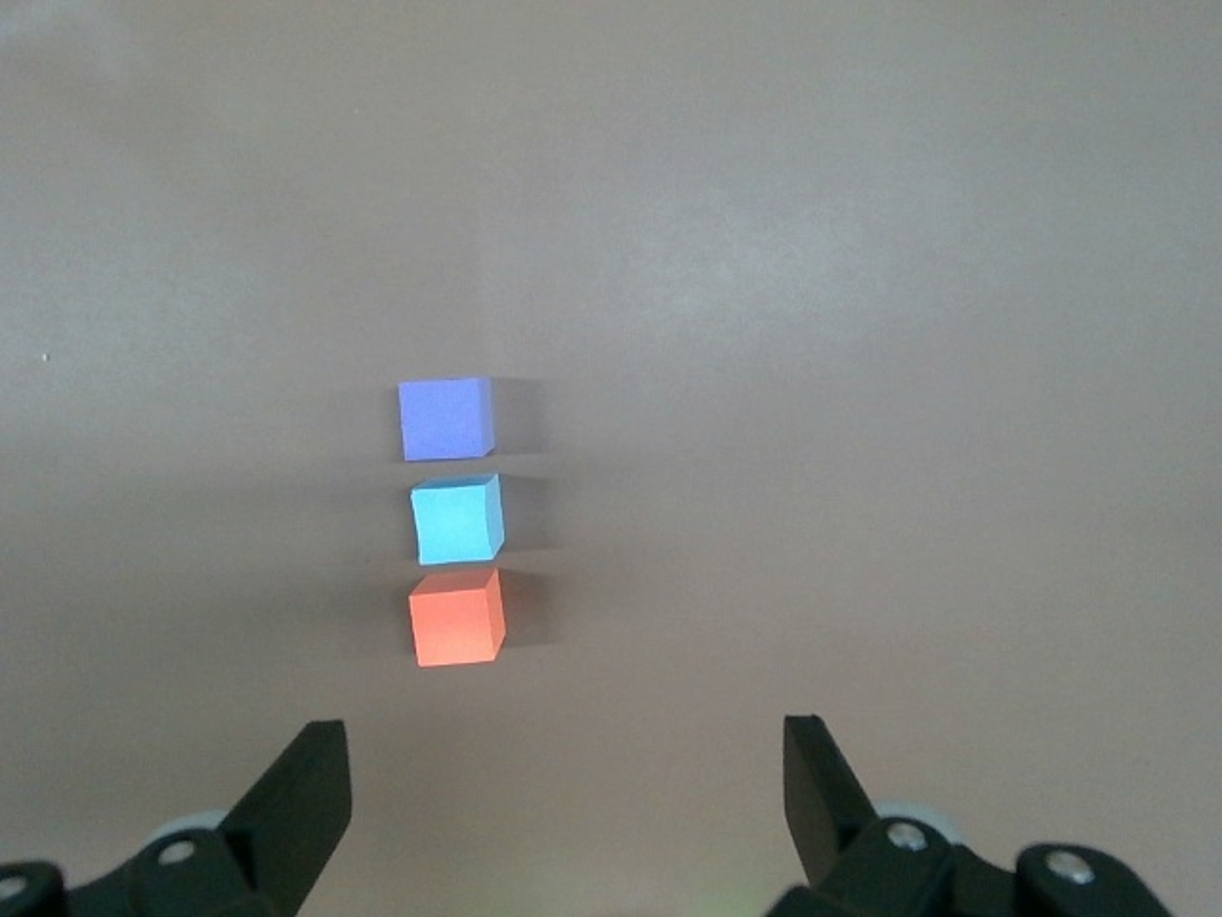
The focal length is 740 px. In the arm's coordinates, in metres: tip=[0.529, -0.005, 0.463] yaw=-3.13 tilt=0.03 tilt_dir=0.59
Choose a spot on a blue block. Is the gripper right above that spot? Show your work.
Blue block: pixel (461, 524)
Spot straight below the gripper: (613, 457)
Error right in the picture ≈ -0.119 m
Error up in the picture ≈ -0.044 m
Picture right, in the arm's axes = (cos(yaw), sin(yaw)) = (cos(-3.13), sin(-3.13)) = (-1.000, -0.012)
Picture up, in the arm's axes = (-sin(yaw), cos(yaw)) = (0.012, -1.000)
Move = error right × picture right + error up × picture up = -0.119 × (-1.000, -0.012) + (-0.044) × (0.012, -1.000) = (0.118, 0.045) m
Target = tip + move = (0.529, -0.005) + (0.118, 0.045) = (0.647, 0.040) m
Distance to move = √(0.118² + 0.045²) = 0.126 m
Lined up (within 0.02 m)? 0.126 ≥ 0.02, so no
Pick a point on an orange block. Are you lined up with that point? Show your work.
Orange block: pixel (455, 606)
Spot straight below the gripper: (613, 457)
Error right in the picture ≈ -0.126 m
Error up in the picture ≈ -0.110 m
Picture right, in the arm's axes = (cos(yaw), sin(yaw)) = (cos(-3.13), sin(-3.13)) = (-1.000, -0.012)
Picture up, in the arm's axes = (-sin(yaw), cos(yaw)) = (0.012, -1.000)
Move = error right × picture right + error up × picture up = -0.126 × (-1.000, -0.012) + (-0.110) × (0.012, -1.000) = (0.125, 0.112) m
Target = tip + move = (0.529, -0.005) + (0.125, 0.112) = (0.654, 0.107) m
Distance to move = √(0.125² + 0.112²) = 0.168 m
Lined up (within 0.02 m)? 0.168 ≥ 0.02, so no
